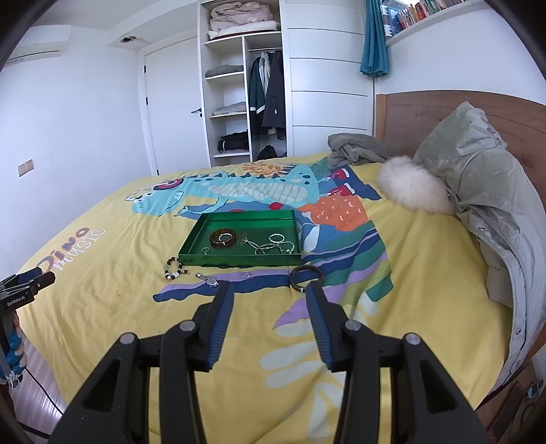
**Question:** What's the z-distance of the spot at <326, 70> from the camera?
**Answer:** 125.9 cm

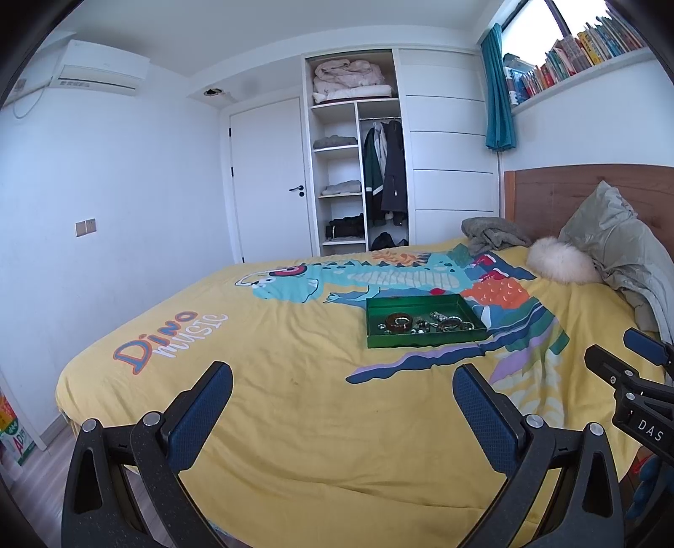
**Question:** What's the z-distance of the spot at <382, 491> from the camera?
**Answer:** 26.1 cm

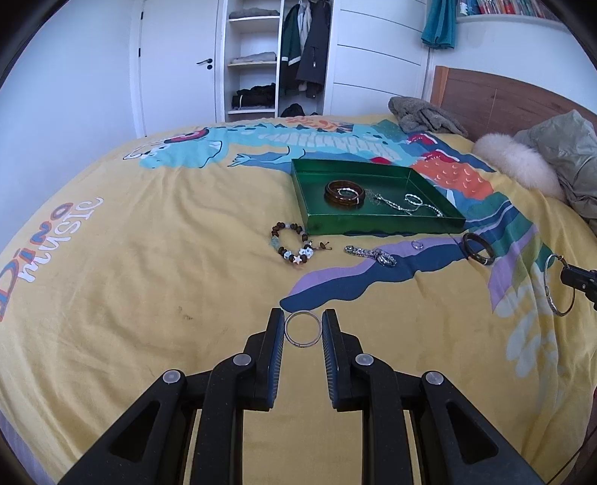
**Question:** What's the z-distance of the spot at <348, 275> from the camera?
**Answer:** 27.4 cm

